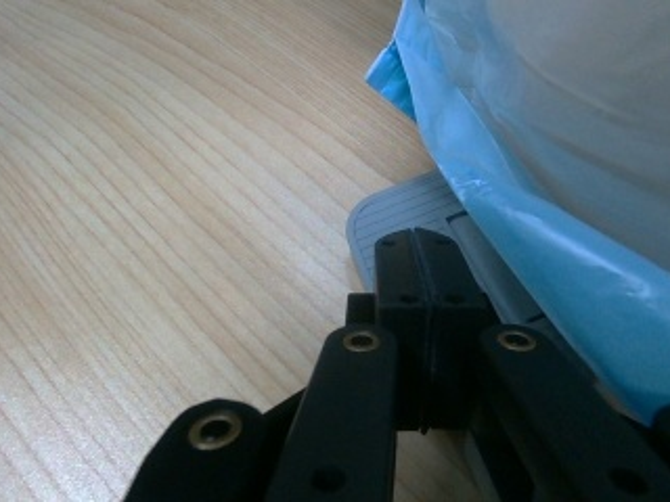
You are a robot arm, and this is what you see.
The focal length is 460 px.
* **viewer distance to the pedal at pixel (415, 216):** 11 centimetres
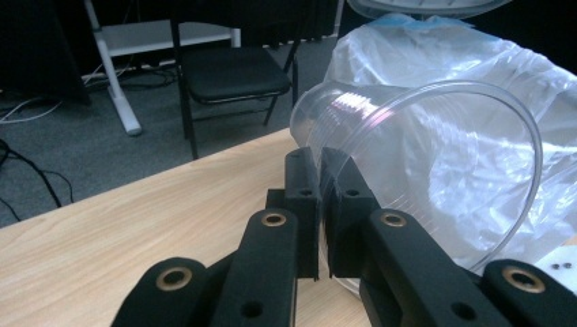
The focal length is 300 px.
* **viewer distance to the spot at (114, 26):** 148 centimetres
